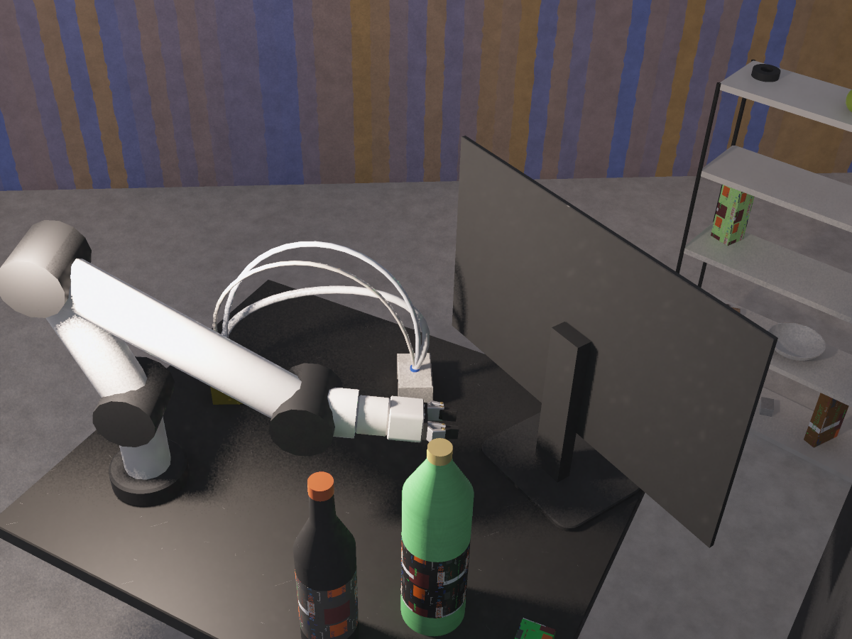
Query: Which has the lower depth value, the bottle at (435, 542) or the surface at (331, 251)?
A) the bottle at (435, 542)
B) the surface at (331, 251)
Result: A)
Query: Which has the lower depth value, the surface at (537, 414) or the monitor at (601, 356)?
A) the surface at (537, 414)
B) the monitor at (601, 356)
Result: B)
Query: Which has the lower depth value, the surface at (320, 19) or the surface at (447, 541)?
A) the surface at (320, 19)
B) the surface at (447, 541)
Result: B)
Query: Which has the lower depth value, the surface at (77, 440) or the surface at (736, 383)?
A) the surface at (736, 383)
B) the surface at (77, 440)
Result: A)
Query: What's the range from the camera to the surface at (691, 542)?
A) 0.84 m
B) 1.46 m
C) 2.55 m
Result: C)
